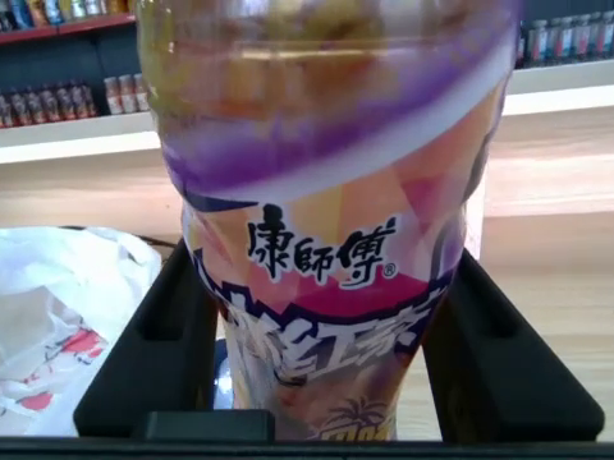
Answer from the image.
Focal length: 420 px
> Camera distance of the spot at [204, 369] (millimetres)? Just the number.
88
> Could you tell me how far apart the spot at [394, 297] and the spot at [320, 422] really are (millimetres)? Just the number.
38
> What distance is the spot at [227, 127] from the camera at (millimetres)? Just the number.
62
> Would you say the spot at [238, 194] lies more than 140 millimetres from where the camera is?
no
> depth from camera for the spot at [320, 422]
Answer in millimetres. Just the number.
96
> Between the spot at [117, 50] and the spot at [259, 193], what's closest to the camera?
spot at [259, 193]
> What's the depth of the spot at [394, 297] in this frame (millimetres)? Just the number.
79
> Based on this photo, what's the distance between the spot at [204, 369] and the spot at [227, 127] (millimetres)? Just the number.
53
